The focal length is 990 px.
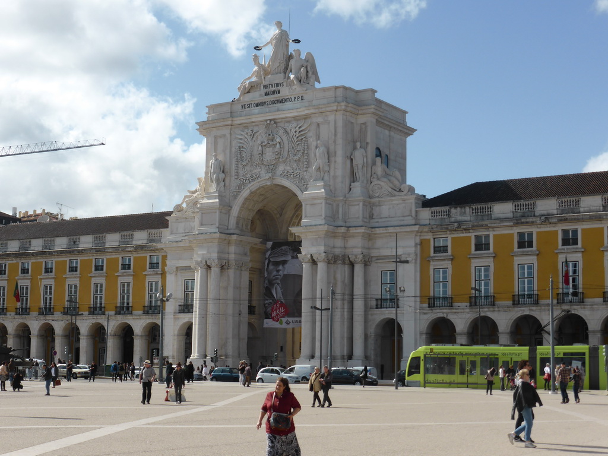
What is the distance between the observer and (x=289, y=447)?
55.3 ft

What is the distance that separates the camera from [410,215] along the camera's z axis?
70.5m

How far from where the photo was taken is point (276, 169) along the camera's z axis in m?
74.8

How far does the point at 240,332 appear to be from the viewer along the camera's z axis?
76.6m

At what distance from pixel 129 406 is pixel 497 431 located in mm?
14905

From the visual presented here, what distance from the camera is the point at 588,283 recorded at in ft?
207

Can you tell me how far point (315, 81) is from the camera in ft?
248

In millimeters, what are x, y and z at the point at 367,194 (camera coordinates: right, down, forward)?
(4680, -2460, 72250)

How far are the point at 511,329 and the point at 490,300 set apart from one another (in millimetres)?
2434

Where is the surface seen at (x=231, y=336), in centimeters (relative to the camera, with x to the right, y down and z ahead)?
(-556, 828, 7531)

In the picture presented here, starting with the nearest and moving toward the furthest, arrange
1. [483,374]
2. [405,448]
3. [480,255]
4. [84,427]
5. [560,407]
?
[405,448]
[84,427]
[560,407]
[483,374]
[480,255]

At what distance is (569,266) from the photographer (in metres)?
64.1

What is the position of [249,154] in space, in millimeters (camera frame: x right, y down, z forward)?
(-4247, -5670, 76188)

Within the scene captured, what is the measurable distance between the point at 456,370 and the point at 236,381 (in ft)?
56.9

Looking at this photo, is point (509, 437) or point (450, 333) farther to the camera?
point (450, 333)

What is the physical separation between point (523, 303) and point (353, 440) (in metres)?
44.6

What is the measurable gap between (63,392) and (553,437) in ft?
96.2

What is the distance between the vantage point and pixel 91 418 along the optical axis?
2883 centimetres

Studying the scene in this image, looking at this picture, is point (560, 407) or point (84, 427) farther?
point (560, 407)

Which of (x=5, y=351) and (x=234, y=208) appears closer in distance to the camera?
(x=5, y=351)

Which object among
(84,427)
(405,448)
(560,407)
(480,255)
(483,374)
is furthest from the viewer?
(480,255)

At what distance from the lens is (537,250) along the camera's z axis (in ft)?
214

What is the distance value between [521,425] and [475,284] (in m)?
45.9
